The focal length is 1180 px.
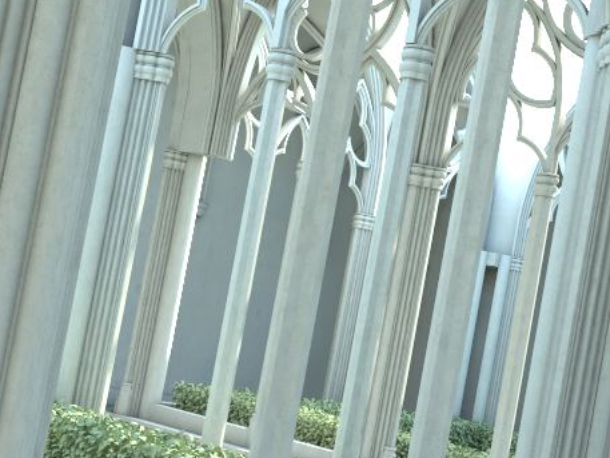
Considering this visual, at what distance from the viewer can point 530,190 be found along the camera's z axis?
2273 centimetres

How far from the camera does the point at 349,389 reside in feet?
27.9

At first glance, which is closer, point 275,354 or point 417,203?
point 275,354

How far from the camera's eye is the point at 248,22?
16.2 meters

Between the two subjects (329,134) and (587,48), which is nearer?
(329,134)

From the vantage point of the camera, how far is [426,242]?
13899 millimetres

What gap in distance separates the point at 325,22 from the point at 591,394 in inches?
533

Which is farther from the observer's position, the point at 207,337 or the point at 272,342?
the point at 207,337

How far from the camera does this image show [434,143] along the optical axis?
1403cm

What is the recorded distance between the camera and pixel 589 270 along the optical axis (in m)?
7.35

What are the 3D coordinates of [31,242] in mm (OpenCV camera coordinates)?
(-891, 43, 3795)

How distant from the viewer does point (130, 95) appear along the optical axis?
10.4 meters

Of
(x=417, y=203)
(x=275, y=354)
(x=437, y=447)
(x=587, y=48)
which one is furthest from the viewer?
(x=417, y=203)

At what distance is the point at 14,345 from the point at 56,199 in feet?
1.61

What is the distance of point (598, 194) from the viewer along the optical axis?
7388 millimetres

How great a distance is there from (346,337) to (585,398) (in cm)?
1253

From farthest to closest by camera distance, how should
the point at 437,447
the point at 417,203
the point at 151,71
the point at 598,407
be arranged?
1. the point at 417,203
2. the point at 151,71
3. the point at 598,407
4. the point at 437,447

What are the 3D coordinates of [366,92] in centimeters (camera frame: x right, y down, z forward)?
(99, -223, 1969)

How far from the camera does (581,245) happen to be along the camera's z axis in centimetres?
737

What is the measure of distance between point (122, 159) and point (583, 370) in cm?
467

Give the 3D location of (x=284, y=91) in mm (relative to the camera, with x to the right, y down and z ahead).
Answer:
(-165, -1094, 9498)

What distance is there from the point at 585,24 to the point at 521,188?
15.4m

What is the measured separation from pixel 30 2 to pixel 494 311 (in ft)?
63.2
